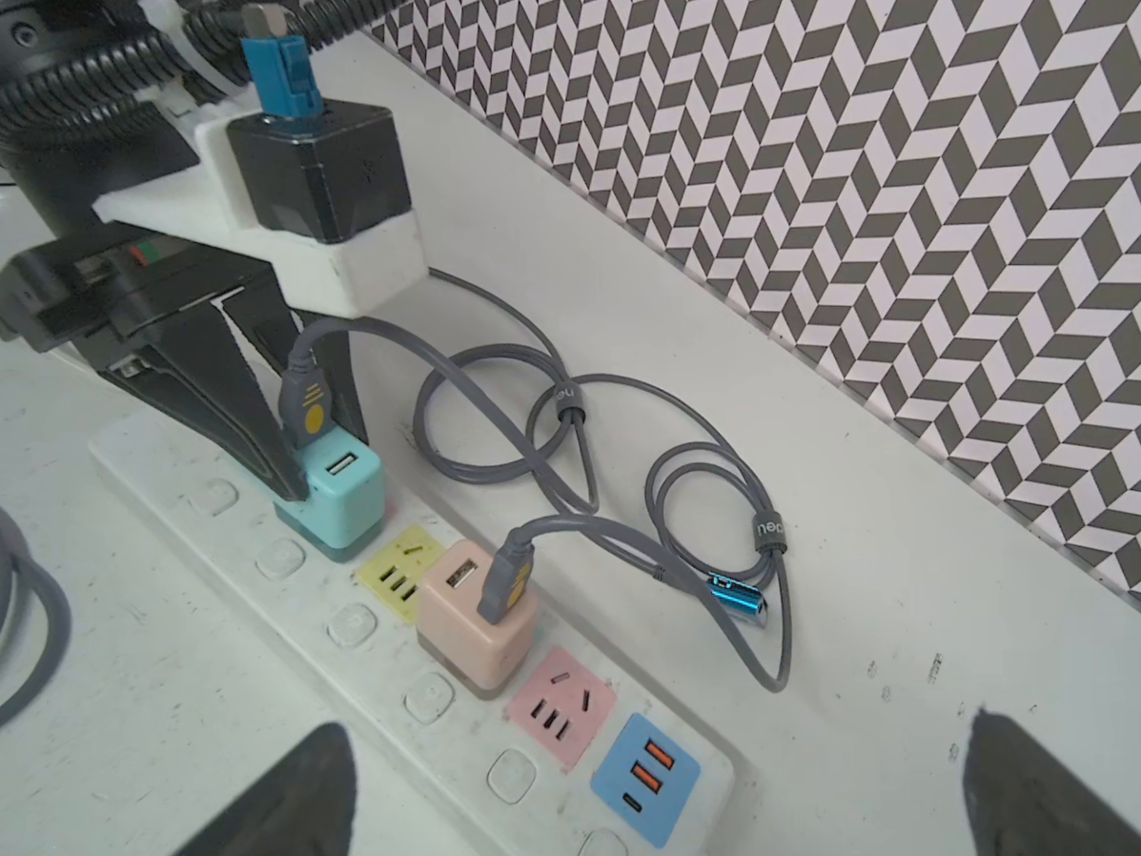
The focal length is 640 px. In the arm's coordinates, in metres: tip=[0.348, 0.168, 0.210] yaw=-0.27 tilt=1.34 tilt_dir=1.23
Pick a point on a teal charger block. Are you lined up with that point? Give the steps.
Teal charger block: at (337, 517)
Going straight down, the gripper lands: below the picture
Offset right in the picture ≈ -0.081 m
Offset up in the picture ≈ 0.123 m
Picture right, in the arm's axes = (cos(yaw), sin(yaw)) = (cos(-0.27), sin(-0.27)) = (0.964, -0.267)
Picture up, in the arm's axes = (-sin(yaw), cos(yaw)) = (0.267, 0.964)
Move = offset right * picture right + offset up * picture up = -0.081 * (0.964, -0.267) + 0.123 * (0.267, 0.964) = (-0.045, 0.140) m
New position = tip + move = (0.348, 0.168) + (-0.045, 0.140) = (0.303, 0.308) m
Distance to move = sqrt((-0.045)^2 + 0.140^2) = 0.147 m
Lined up (within 0.02 m)? 0.147 >= 0.02, so no
